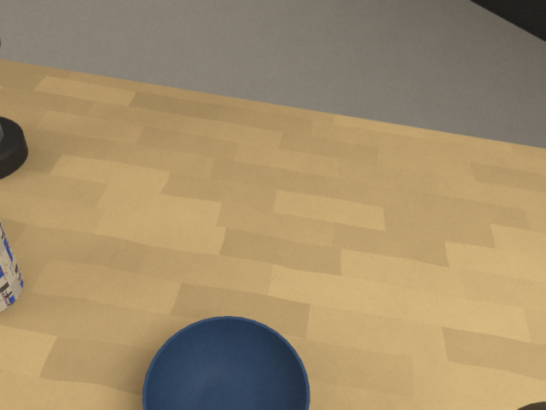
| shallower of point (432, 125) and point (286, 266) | point (286, 266) |
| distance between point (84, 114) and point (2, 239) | 0.335 metres |
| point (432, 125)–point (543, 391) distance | 2.095 metres |
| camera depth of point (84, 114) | 0.758 metres |
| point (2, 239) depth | 0.471 metres |
